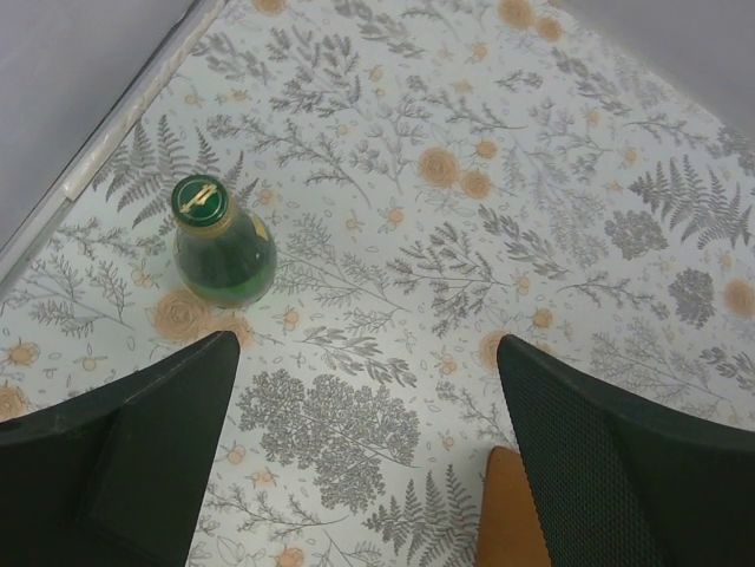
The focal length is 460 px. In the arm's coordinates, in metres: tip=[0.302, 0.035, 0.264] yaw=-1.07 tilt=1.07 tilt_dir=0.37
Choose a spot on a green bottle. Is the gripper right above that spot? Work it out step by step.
Green bottle: pixel (227, 259)
Spot straight below the gripper: (299, 359)
Offset right in the picture ≈ -0.052 m
Offset up in the picture ≈ 0.050 m
Picture right, in the arm's axes = (cos(yaw), sin(yaw)) = (cos(-1.07), sin(-1.07)) = (0.480, -0.877)
Picture up, in the arm's axes = (-sin(yaw), cos(yaw)) = (0.877, 0.480)
Move = offset right × picture right + offset up × picture up = -0.052 × (0.480, -0.877) + 0.050 × (0.877, 0.480) = (0.019, 0.070) m
Goal = tip + move = (0.302, 0.035) + (0.019, 0.070) = (0.321, 0.105) m
Distance to move = √(0.019² + 0.070²) = 0.073 m
Lined up (within 0.02 m)? 0.073 ≥ 0.02, so no
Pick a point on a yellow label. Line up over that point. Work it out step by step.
Yellow label: pixel (261, 230)
Spot straight below the gripper: (299, 359)
Offset right in the picture ≈ -0.035 m
Offset up in the picture ≈ 0.075 m
Picture right, in the arm's axes = (cos(yaw), sin(yaw)) = (cos(-1.07), sin(-1.07)) = (0.480, -0.877)
Picture up, in the arm's axes = (-sin(yaw), cos(yaw)) = (0.877, 0.480)
Move = offset right × picture right + offset up × picture up = -0.035 × (0.480, -0.877) + 0.075 × (0.877, 0.480) = (0.049, 0.067) m
Goal = tip + move = (0.302, 0.035) + (0.049, 0.067) = (0.351, 0.102) m
Distance to move = √(0.049² + 0.067²) = 0.083 m
Lined up to begin with (within 0.02 m)? 0.083 ≥ 0.02, so no
